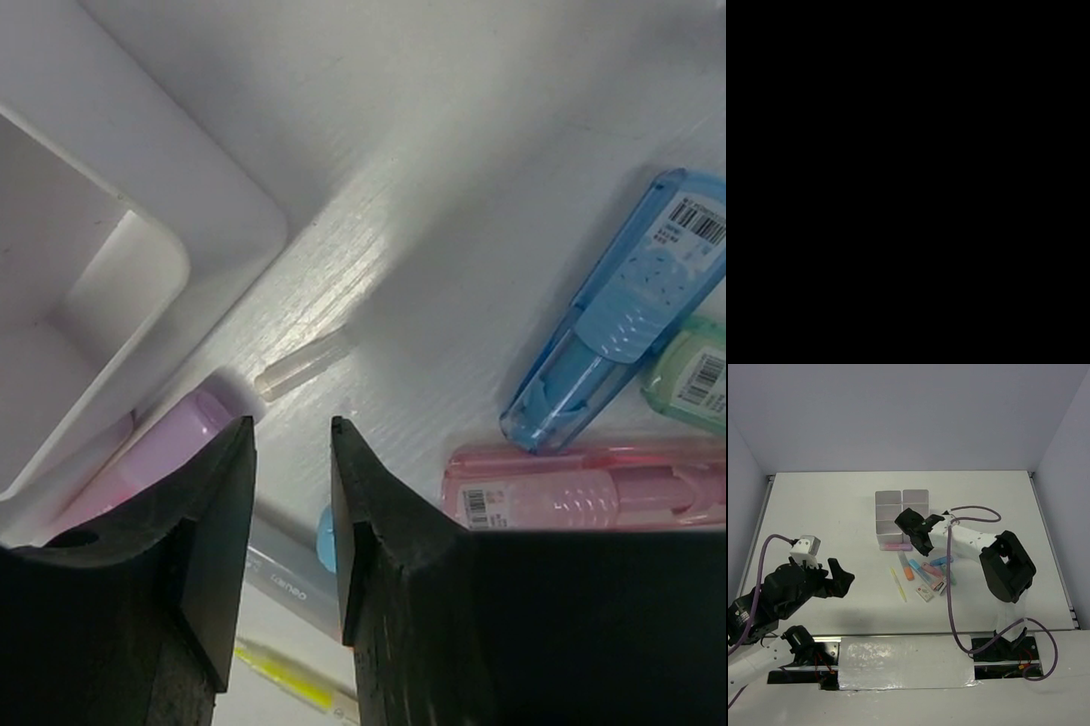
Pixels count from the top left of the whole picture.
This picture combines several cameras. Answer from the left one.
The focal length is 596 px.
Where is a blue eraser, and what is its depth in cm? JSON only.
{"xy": [634, 310], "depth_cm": 14.9}
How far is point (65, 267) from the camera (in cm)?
18.8
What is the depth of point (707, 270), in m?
0.142
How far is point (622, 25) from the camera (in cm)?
14.3
